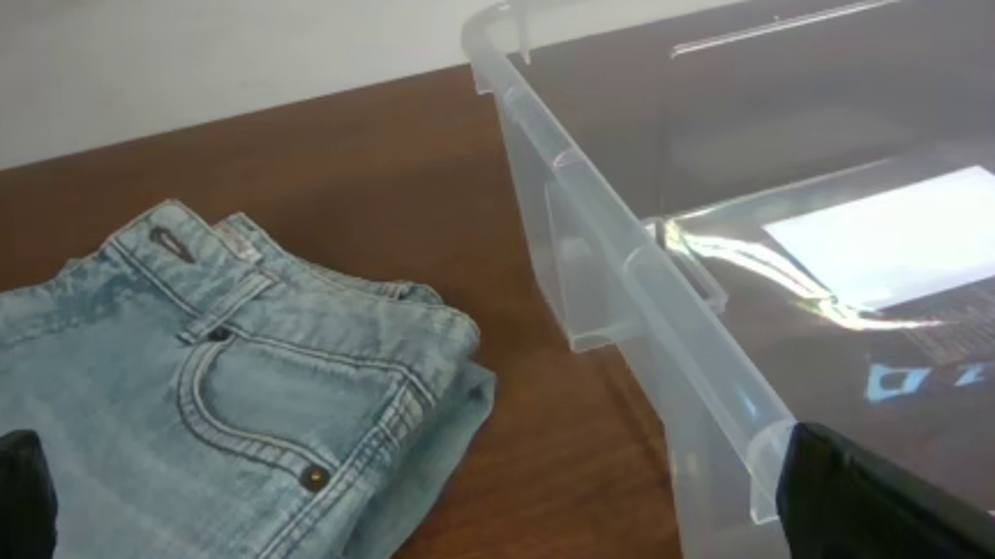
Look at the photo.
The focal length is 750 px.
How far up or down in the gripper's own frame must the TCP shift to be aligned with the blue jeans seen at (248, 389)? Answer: Down 0.129 m
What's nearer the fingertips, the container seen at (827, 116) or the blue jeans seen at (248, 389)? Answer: The blue jeans
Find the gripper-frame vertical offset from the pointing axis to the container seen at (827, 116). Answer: Down 0.059 m
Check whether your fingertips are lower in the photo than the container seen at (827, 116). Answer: Yes
